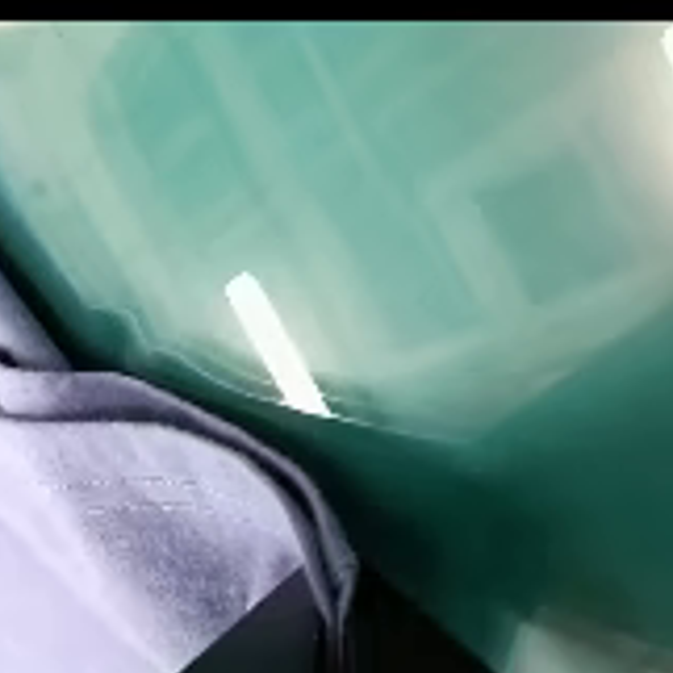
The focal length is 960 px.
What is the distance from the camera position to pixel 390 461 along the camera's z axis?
161 millimetres

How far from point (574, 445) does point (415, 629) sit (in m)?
0.034

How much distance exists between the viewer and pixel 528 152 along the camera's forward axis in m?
0.121

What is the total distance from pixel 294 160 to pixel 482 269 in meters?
0.034

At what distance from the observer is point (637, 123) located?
11.1 cm

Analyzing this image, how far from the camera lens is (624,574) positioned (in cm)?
13.9

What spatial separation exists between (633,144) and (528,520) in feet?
0.198

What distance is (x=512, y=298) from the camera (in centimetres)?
13.1

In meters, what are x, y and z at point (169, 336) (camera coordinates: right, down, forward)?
(-0.033, 0.000, 0.187)

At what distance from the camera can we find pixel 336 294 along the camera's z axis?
0.499ft

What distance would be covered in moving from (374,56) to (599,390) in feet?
0.174

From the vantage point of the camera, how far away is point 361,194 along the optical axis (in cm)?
14.1

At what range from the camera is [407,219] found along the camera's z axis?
137 mm

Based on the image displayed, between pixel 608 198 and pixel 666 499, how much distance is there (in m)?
0.042

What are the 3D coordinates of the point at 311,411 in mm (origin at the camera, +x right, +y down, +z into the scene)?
(-4, 13, 170)

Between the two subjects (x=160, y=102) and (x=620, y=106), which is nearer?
(x=620, y=106)

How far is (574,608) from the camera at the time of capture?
0.483 feet

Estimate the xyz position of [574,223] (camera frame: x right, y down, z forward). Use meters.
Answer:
(0.029, -0.014, 0.121)

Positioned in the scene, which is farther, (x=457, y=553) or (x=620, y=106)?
(x=457, y=553)

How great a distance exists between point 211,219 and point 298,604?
67 mm
